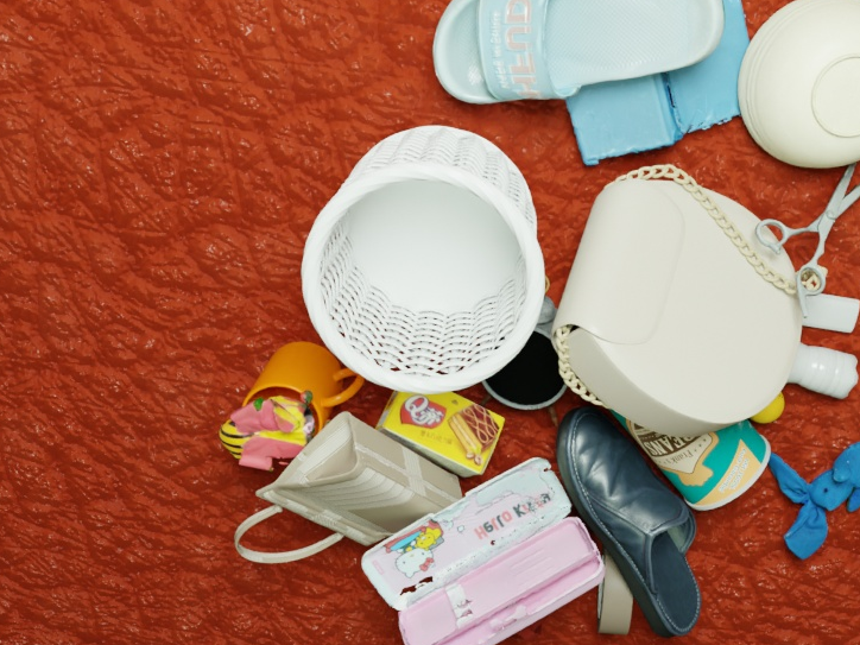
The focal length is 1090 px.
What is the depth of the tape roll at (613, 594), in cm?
113.4
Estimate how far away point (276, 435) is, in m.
0.973
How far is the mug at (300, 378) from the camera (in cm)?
105.6
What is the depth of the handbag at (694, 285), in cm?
94.0
